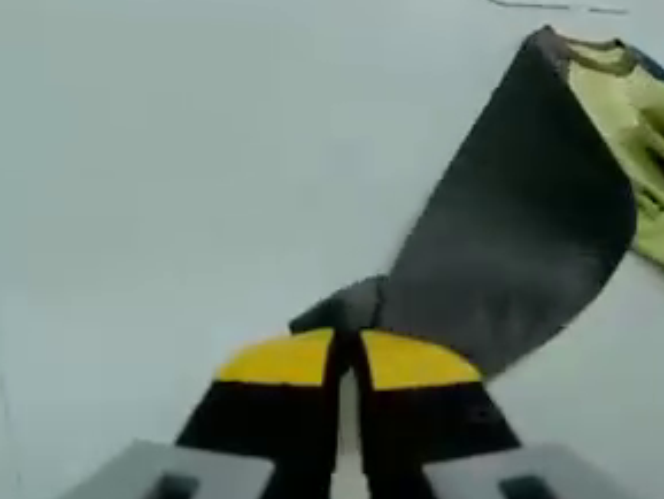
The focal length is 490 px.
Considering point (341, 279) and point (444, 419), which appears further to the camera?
point (341, 279)

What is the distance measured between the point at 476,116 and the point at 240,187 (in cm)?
18.2

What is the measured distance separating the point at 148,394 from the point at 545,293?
19.8 cm

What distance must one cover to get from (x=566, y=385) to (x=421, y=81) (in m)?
0.233

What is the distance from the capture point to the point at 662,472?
0.683ft

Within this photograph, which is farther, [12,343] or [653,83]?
[653,83]

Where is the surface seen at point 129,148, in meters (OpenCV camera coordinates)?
(-0.113, -0.052, 0.249)

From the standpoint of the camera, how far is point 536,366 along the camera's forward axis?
232 millimetres

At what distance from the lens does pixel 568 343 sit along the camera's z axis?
243mm

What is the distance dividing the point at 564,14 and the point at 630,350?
0.411 metres

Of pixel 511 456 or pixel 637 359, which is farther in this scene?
pixel 637 359

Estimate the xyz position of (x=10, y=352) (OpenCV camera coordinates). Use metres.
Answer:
(-0.140, 0.055, 0.179)

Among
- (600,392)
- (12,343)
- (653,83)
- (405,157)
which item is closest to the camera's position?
(12,343)

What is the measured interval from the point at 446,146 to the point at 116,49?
0.234 metres

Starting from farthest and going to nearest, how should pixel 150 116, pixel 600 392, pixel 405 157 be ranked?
pixel 405 157 > pixel 150 116 > pixel 600 392

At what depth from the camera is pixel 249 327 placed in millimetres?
216

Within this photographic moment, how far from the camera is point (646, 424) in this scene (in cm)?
22.4

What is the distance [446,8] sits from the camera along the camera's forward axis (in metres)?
0.406

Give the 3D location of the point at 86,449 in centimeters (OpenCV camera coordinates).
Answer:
(-9.8, 8.8, 16.9)

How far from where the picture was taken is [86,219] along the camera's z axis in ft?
0.726

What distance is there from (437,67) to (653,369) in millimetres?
270

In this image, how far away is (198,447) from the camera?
0.261ft

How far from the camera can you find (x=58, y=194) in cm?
22.3
